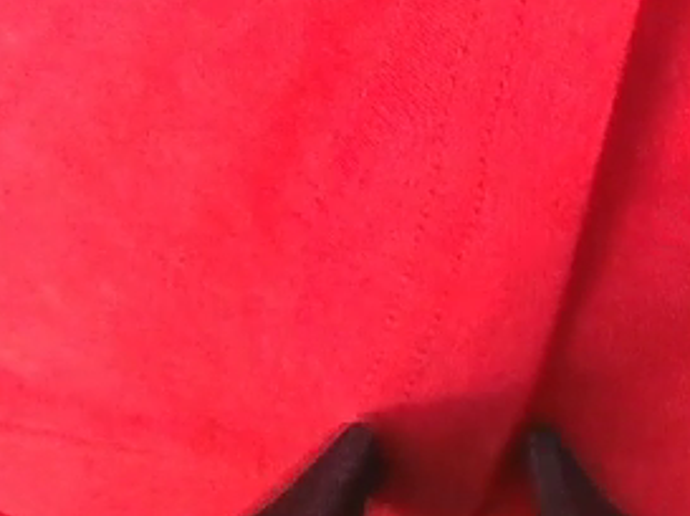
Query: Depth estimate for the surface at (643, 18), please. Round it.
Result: 12 cm
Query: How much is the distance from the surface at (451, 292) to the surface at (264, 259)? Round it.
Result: 3 cm
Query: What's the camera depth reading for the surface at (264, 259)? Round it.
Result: 16 cm
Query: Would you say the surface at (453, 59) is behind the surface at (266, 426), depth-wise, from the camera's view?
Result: no
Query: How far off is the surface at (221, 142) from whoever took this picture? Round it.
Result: 16 cm
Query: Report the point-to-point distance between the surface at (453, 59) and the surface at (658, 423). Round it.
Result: 6 cm
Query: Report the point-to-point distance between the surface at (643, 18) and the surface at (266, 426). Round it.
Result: 9 cm
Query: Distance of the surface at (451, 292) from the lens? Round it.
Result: 14 cm
